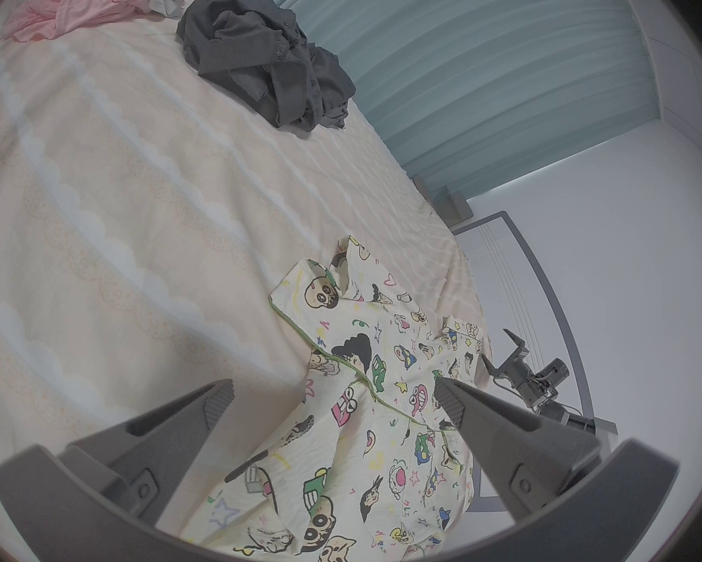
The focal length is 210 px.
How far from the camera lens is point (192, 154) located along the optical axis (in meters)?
0.142

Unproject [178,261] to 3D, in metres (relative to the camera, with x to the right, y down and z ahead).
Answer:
(-0.117, -0.013, 0.119)

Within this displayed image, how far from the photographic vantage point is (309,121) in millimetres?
280

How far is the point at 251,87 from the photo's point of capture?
19.4 cm

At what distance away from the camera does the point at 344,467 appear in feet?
0.473

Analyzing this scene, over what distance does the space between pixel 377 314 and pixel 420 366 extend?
14.1 centimetres

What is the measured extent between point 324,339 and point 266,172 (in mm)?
193

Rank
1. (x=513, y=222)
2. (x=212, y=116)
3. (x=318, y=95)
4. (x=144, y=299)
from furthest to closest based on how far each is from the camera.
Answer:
(x=513, y=222) → (x=318, y=95) → (x=212, y=116) → (x=144, y=299)

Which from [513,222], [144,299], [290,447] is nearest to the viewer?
[144,299]

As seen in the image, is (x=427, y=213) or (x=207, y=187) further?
(x=427, y=213)

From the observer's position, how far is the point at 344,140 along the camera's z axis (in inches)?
18.82

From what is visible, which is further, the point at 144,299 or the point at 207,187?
the point at 207,187

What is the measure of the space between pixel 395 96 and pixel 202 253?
4.559ft

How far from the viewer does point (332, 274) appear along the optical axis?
228mm

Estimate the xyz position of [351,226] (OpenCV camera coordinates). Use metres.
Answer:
(0.001, -0.087, 0.336)

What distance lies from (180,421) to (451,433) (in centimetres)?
50.1

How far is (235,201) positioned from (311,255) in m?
0.098

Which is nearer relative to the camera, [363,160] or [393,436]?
[393,436]

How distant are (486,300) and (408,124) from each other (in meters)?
1.098

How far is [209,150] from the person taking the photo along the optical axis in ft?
0.515

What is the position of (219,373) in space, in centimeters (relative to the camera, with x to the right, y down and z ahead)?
(-8.6, 6.2, 12.0)

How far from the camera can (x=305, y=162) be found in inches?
11.62

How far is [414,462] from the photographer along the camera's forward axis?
0.831 ft
